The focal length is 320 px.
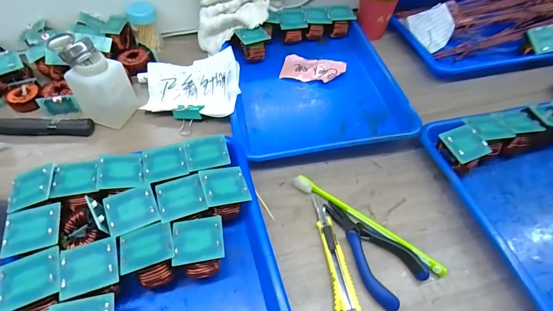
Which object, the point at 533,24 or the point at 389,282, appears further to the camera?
the point at 533,24

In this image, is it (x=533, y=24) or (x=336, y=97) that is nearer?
(x=336, y=97)

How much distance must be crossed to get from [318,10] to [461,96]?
0.953 feet

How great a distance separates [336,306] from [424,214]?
6.35 inches

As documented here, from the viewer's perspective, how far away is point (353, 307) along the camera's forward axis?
12.22 inches

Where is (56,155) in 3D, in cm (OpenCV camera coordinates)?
(-28.9, 0.0, 42.7)

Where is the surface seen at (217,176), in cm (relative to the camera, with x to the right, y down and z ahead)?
(-6.3, 2.2, 34.7)

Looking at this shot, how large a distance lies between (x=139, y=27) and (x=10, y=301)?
0.428 meters

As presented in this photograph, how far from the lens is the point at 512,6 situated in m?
0.641

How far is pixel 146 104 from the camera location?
1.605 ft

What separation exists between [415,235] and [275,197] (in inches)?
6.53

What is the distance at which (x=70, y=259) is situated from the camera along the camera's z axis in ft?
0.962

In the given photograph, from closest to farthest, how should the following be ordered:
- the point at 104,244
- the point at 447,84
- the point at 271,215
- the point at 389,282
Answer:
the point at 104,244
the point at 389,282
the point at 271,215
the point at 447,84

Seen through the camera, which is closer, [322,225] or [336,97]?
[322,225]

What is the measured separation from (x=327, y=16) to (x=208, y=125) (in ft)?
0.996

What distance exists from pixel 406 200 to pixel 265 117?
0.729 ft

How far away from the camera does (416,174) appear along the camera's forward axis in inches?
16.97

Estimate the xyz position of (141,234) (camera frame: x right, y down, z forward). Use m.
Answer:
(-0.129, 0.076, 0.312)

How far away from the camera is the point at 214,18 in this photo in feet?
1.754

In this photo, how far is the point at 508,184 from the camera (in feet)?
1.386

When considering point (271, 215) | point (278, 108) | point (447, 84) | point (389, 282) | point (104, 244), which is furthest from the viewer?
point (447, 84)

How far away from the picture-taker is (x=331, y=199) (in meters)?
0.388

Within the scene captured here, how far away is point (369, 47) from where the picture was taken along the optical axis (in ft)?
1.862
